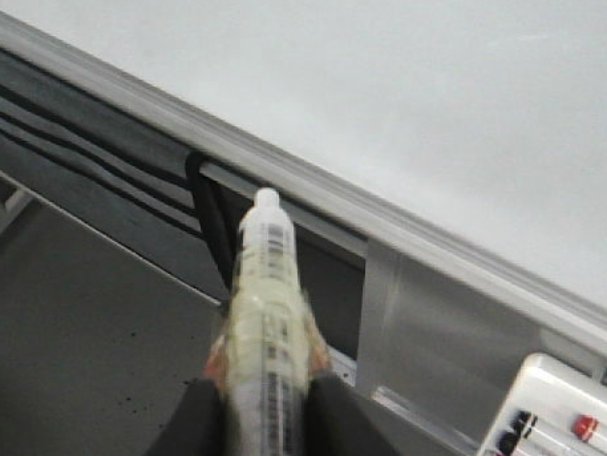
The camera is separated from point (x=498, y=89) by 26 centimeters.
Checking point (x=75, y=285) against point (x=547, y=43), the farther from the camera turns out to be point (x=75, y=285).
Comparing how far point (x=205, y=278) and point (x=136, y=378) are from the camera, the nearer is point (x=205, y=278).
In this image, the depth of point (x=407, y=237) is roughly 30 centimeters.
